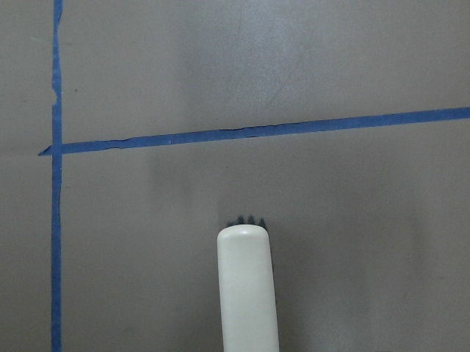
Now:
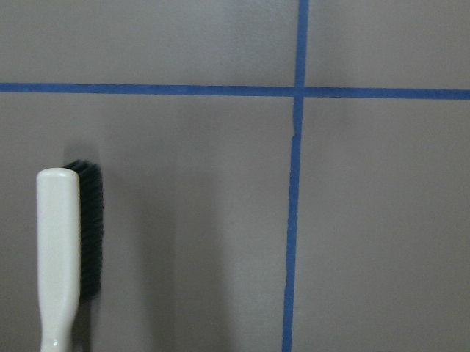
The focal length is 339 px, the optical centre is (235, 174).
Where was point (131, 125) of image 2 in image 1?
[297, 168]
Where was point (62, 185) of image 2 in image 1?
[250, 245]
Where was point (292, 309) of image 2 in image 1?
out of view
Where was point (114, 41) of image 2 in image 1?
[268, 79]
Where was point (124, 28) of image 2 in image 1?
[278, 64]
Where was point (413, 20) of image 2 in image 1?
out of view
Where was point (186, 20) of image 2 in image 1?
[348, 48]
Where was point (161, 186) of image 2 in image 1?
[341, 237]
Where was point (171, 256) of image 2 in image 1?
[364, 325]
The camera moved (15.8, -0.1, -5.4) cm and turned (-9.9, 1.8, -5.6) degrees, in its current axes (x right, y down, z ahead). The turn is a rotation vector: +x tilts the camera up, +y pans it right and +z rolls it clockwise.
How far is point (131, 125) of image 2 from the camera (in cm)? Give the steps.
Match in image 1: (297, 168)
Lens distortion: small
With the camera's turn undone = (297, 168) rotated by (9.9, -1.8, 5.6) degrees = (290, 115)
Parallax in x = 290 − 131 = 159 px
Pixels from centre = 290 − 235 = 55 px
Depth = (focal length × move right − pixels from centre × move ahead) ÷ parallax = (339 × 15.8 − 55 × (-5.4)) ÷ 159 = (5356.2 − (-297)) ÷ 159 = 5653.2 ÷ 159 = 35.6 cm
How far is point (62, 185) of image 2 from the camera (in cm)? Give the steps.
Match in image 1: (250, 245)
Lens distortion: small
With the camera's turn undone = (250, 245) rotated by (9.9, -1.8, 5.6) degrees = (235, 186)
Parallax in x = 235 − 62 = 173 px
Pixels from centre = 235 − 235 = 0 px
Depth = (focal length × move right − pixels from centre × move ahead) ÷ parallax = (339 × 15.8 − 0 × (-5.4)) ÷ 173 = (5356.2 − 0) ÷ 173 = 5356.2 ÷ 173 = 31.0 cm
